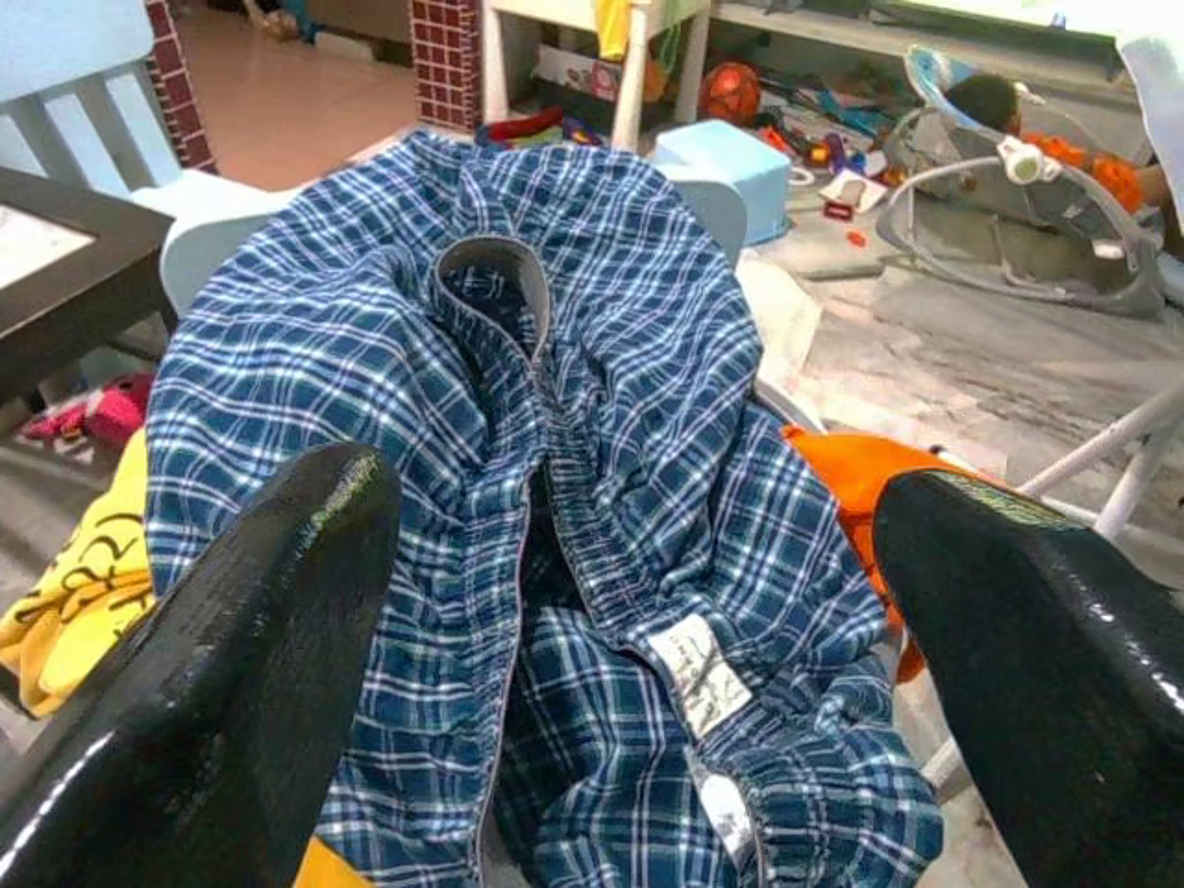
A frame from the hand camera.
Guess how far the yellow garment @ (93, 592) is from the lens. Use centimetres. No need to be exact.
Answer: I'd say 29 centimetres.
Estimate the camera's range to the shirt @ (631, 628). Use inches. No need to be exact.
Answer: The shirt @ (631, 628) sits about 10 inches away.
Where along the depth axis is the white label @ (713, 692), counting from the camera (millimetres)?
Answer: About 255 millimetres.
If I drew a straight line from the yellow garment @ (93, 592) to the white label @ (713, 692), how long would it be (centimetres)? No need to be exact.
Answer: About 24 centimetres apart.
